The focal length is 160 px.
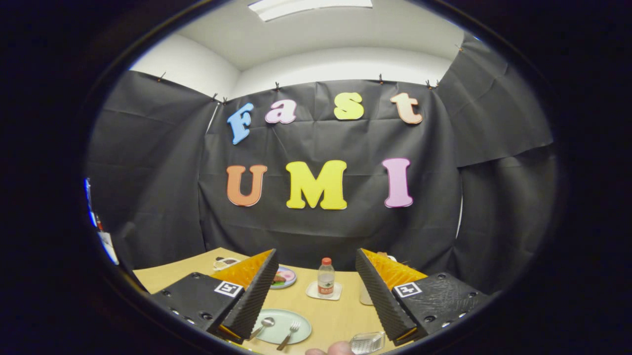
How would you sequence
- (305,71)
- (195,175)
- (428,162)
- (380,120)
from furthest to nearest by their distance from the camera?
(305,71), (195,175), (380,120), (428,162)

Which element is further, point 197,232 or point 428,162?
point 197,232

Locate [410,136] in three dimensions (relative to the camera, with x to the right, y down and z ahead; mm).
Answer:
(523, -293, 793)

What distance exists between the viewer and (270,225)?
89.5 centimetres

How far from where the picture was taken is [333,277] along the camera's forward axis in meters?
0.445

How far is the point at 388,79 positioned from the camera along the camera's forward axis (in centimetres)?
84.8

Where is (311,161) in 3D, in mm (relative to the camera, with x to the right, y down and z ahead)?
(-52, -124, 926)

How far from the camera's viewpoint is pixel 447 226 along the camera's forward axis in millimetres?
655

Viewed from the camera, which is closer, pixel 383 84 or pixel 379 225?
pixel 379 225

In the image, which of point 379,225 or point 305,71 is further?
point 305,71

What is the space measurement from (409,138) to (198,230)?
1641 millimetres

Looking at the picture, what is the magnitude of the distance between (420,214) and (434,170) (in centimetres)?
28.9

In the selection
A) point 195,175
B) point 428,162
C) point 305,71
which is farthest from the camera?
point 305,71

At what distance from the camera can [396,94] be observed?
32.48 inches

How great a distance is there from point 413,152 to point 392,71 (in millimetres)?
803

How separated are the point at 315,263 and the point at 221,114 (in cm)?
150.8

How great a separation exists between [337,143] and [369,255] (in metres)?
0.854

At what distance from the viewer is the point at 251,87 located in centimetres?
118.2

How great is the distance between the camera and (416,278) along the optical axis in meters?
0.071

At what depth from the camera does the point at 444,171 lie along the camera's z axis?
693 millimetres

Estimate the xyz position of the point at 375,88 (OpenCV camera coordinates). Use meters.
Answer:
(0.381, -0.744, 0.884)

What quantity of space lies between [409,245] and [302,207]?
0.674m

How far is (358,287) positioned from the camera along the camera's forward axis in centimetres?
51.4
